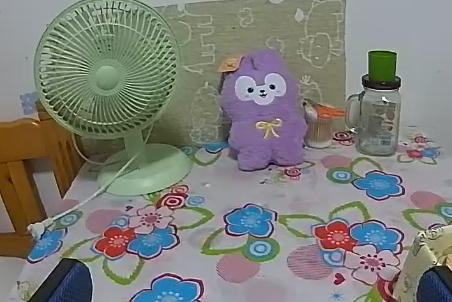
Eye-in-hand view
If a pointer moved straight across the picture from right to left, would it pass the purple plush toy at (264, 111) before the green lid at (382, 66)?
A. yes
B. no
B
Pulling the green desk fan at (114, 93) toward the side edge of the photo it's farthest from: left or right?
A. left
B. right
B
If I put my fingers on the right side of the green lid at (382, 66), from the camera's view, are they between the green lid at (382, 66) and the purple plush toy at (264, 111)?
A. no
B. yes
A
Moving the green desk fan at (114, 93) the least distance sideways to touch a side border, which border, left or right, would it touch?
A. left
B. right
A
